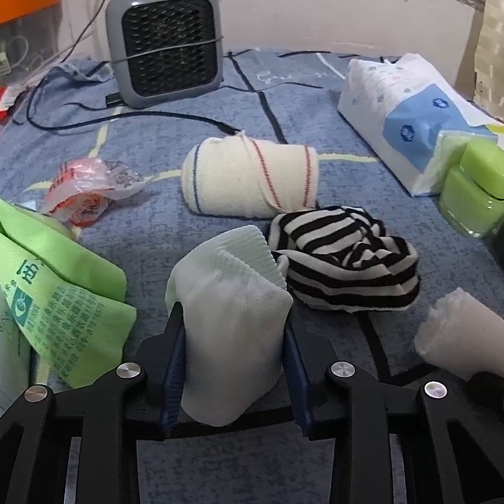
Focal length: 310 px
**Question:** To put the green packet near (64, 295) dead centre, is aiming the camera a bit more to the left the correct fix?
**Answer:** yes

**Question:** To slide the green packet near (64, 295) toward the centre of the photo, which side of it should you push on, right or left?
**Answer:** left

